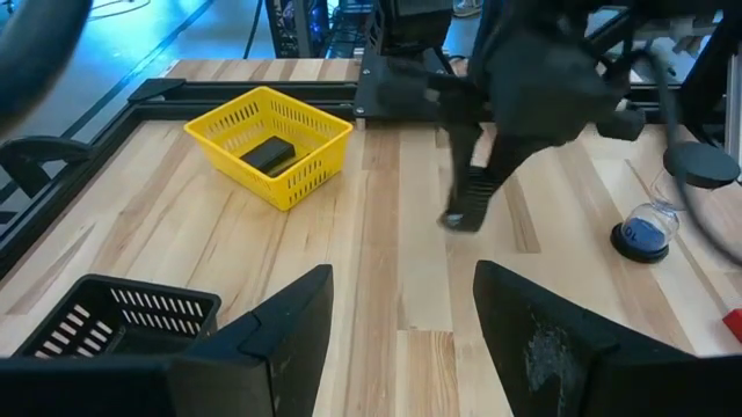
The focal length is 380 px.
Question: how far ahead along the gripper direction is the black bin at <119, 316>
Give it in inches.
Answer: About 5.8 inches.

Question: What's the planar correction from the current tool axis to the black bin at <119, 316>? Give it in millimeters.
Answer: Left 208 millimeters and down 120 millimeters.

